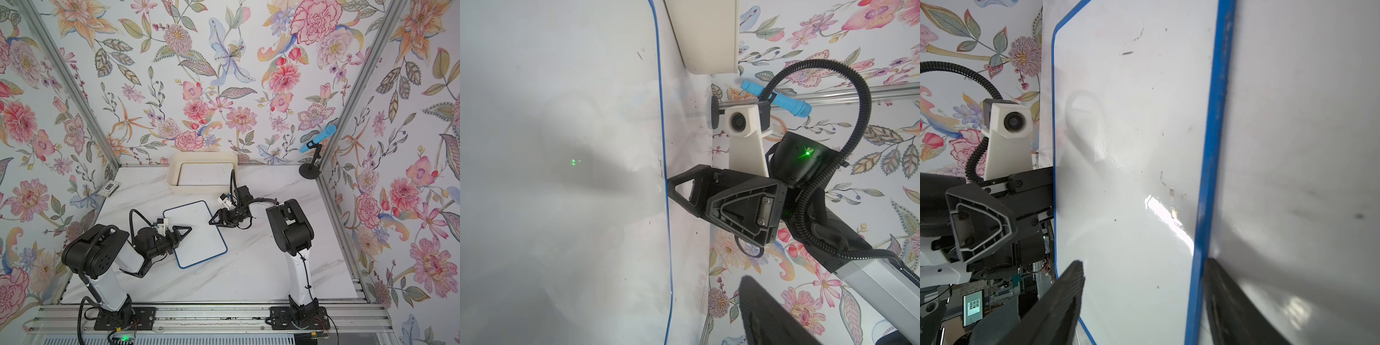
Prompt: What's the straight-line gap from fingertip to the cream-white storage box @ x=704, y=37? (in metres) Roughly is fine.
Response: ~0.27 metres

